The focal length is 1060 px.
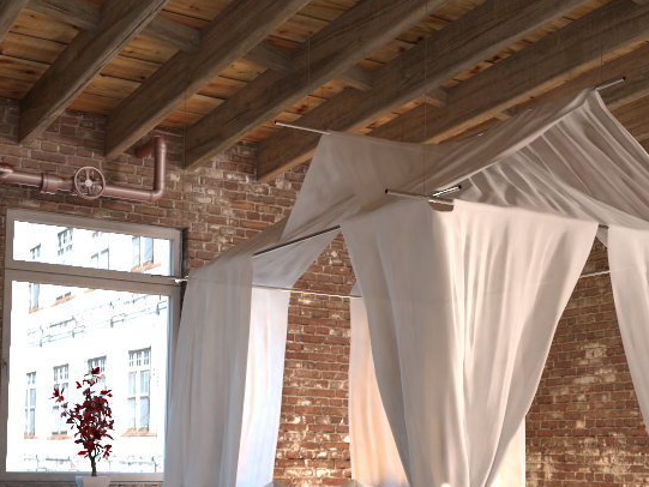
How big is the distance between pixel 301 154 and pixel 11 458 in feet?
9.19

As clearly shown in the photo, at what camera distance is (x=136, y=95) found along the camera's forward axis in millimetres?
6846

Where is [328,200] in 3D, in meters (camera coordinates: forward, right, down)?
(5.53, 0.01, -0.21)

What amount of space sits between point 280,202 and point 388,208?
3.61m

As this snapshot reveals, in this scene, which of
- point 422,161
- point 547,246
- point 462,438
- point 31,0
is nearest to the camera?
point 462,438

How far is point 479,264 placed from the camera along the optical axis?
4.25 meters

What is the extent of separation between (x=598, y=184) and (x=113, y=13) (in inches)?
101

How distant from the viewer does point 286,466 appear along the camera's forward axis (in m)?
7.60

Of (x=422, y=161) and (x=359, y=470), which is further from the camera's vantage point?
(x=359, y=470)

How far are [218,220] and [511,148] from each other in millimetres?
3538

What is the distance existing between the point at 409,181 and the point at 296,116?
2599 mm

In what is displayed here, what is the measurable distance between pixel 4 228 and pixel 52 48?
1.24 meters

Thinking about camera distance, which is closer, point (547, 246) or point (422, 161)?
point (547, 246)

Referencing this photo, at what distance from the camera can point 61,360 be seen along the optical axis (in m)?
6.93

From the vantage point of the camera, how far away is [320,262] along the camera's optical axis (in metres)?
8.05

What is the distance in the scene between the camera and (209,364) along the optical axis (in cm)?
554

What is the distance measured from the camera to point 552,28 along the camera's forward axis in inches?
245

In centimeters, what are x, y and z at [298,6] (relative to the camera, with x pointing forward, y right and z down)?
(526, -14, -111)

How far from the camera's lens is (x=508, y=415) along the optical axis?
4.28 metres

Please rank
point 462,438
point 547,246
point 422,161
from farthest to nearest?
point 422,161 > point 547,246 > point 462,438

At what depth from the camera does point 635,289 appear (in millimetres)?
4661

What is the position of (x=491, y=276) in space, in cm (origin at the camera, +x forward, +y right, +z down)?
(428, 66, 14)

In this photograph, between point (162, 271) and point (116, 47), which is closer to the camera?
point (116, 47)
